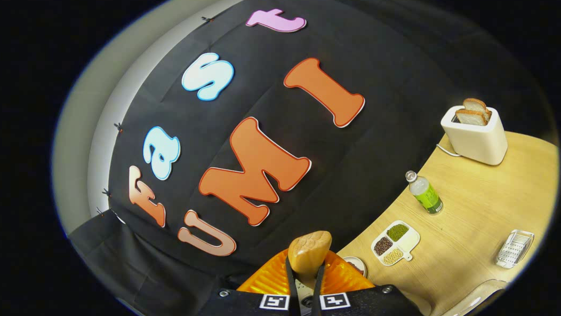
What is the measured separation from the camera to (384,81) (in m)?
0.52

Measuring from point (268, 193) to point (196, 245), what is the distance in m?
0.58

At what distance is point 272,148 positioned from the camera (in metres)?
0.59

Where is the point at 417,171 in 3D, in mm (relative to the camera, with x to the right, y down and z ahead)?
(615, 56, 581)

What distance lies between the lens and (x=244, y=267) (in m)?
0.81

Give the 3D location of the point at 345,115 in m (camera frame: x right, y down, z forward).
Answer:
(0.229, -0.178, 0.562)

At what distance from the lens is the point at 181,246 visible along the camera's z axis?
75.8 centimetres

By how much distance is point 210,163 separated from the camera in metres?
0.61

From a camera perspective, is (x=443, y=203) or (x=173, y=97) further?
(x=173, y=97)

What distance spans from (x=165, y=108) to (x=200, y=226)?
2.039ft

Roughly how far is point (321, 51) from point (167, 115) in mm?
680

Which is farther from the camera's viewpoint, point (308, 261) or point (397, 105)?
point (397, 105)

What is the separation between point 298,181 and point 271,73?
18.21 inches

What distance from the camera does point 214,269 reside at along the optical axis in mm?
781

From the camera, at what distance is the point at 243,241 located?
0.68 meters

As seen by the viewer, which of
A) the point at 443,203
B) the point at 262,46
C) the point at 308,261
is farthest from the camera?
the point at 262,46

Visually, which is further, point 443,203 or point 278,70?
point 278,70

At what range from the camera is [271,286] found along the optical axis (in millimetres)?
70

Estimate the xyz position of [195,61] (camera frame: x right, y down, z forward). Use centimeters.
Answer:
(-37.4, -47.2, 54.6)

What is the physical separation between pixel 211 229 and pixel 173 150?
42.7cm

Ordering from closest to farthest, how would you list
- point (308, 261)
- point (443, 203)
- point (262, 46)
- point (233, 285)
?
point (308, 261)
point (443, 203)
point (262, 46)
point (233, 285)

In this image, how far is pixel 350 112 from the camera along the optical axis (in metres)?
0.56

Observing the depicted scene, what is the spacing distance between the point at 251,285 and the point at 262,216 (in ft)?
1.96
